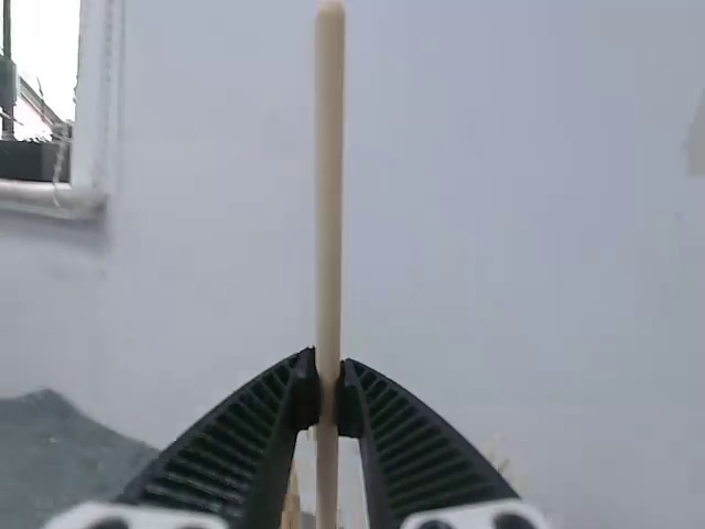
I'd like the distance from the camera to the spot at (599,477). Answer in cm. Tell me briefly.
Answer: The spot at (599,477) sits 35.8 cm from the camera.
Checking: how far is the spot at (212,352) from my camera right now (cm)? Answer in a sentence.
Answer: Seen from the camera, the spot at (212,352) lies at a depth of 51.2 cm.
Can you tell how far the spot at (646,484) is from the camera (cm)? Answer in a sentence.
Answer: The distance from the camera to the spot at (646,484) is 34.3 cm.
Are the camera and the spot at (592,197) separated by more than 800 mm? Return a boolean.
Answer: false
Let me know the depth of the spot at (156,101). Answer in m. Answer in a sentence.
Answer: The estimated depth of the spot at (156,101) from the camera is 0.511 m.
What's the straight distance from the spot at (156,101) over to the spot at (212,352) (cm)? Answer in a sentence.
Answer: The segment joining the spot at (156,101) and the spot at (212,352) has a length of 26.2 cm.
